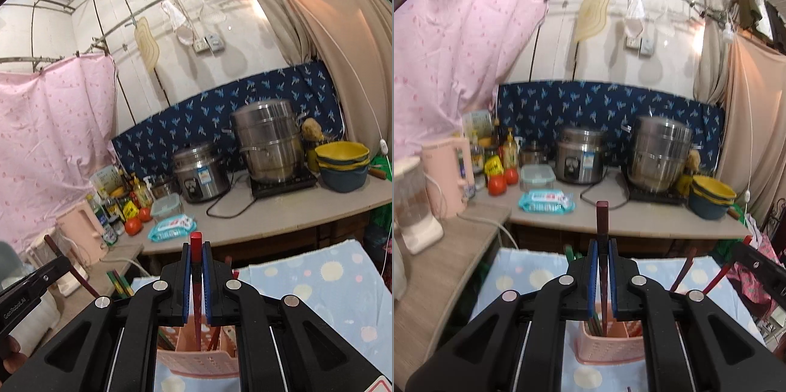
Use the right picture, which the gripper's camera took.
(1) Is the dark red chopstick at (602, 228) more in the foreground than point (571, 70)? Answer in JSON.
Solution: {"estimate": true}
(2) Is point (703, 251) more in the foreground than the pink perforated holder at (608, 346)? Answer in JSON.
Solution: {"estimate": false}
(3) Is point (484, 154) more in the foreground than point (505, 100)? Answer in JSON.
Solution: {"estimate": true}
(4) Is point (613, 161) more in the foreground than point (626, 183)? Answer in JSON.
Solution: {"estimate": false}
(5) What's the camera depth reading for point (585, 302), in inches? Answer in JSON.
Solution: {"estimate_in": 2.7}
